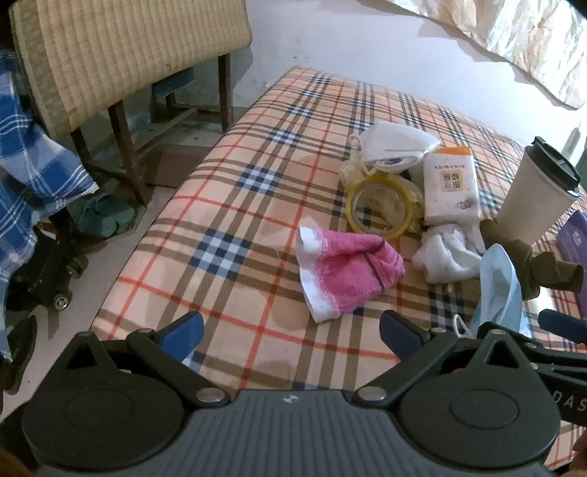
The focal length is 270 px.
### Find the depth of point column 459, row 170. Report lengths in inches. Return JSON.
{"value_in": 8.5}

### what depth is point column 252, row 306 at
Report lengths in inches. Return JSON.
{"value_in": 7.7}

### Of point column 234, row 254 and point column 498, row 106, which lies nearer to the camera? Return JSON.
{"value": "point column 234, row 254"}

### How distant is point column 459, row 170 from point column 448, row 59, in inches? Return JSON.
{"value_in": 36.6}

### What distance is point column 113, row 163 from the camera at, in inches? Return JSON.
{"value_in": 31.4}

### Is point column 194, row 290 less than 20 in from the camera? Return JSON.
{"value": true}

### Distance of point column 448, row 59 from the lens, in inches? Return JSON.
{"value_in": 28.4}

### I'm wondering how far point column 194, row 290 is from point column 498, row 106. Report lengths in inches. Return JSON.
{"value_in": 49.1}

